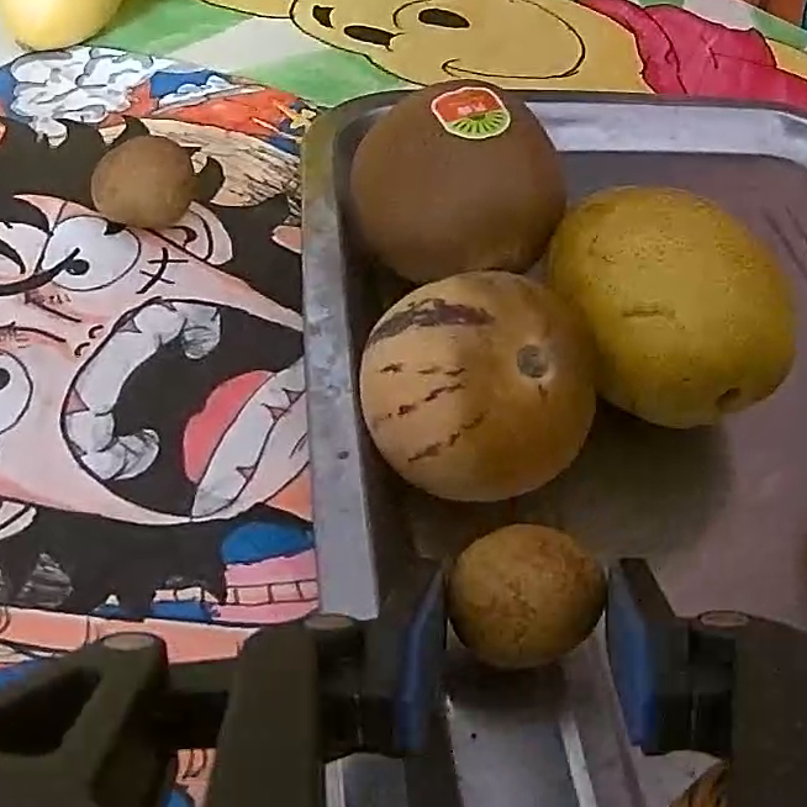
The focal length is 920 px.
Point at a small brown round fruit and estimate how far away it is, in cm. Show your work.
Position in the image: (527, 592)
Opposite edges: (466, 648), (580, 544)
Apparent span = sqrt((580 - 466)^2 + (648 - 544)^2) = 154 px
Real span ≈ 2.5 cm
Distance = focal length * real span / apparent span = 920 * 2.5 / 154 = 14.9 cm
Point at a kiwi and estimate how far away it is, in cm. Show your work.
Position in the image: (457, 182)
Opposite edges: (348, 193), (562, 168)
Apparent span = sqrt((562 - 348)^2 + (193 - 168)^2) = 215 px
Real span ≈ 5.7 cm
Distance = focal length * real span / apparent span = 920 * 5.7 / 215 = 24.4 cm
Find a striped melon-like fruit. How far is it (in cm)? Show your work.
Position in the image: (476, 385)
Opposite edges: (359, 386), (595, 386)
Apparent span = 595 - 359 = 236 px
Real span ≈ 4.9 cm
Distance = focal length * real span / apparent span = 920 * 4.9 / 236 = 19.1 cm
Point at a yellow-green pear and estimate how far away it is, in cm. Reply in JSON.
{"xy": [670, 305], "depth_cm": 19.3}
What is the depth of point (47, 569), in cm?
16.1
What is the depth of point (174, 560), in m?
0.171
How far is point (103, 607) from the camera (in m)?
0.158
